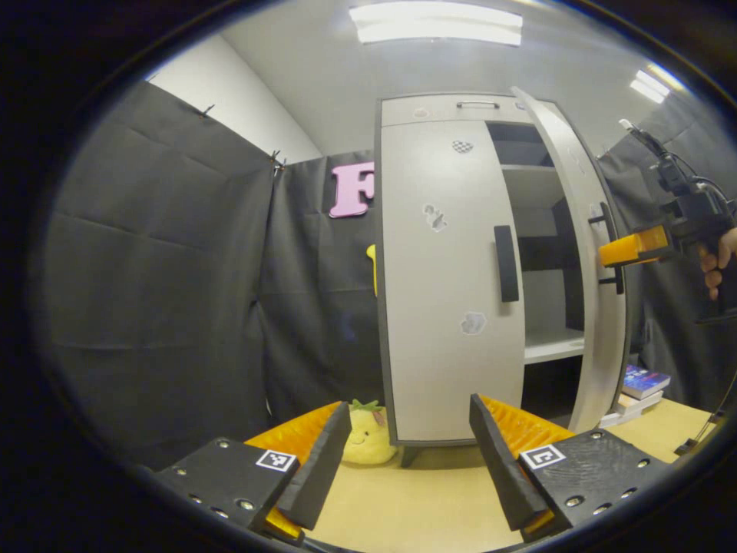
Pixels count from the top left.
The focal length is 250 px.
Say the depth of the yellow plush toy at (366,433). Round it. 50 cm
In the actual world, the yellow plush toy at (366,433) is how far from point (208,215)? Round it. 102 cm
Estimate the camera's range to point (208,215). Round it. 82 cm
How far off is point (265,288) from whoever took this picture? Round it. 112 cm
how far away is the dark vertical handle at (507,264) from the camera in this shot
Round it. 38 cm
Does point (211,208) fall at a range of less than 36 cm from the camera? No
